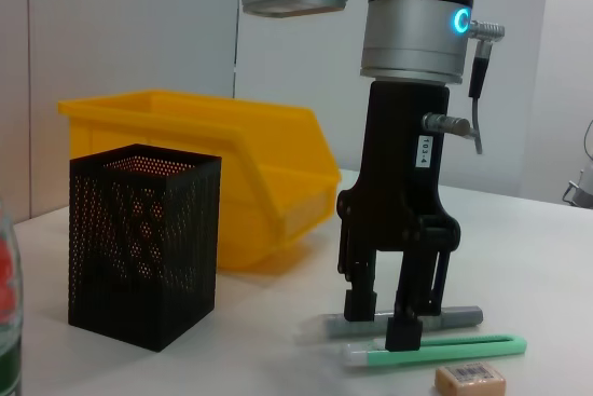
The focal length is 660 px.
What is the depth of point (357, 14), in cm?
86.4
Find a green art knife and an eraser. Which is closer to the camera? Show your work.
Green art knife: at (453, 350), depth ≈ 40.5 cm
Eraser: at (469, 377), depth ≈ 36.7 cm
Comparison: 36.7 < 40.5
Closer to the camera: eraser
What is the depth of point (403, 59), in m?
0.328
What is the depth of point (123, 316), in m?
0.407
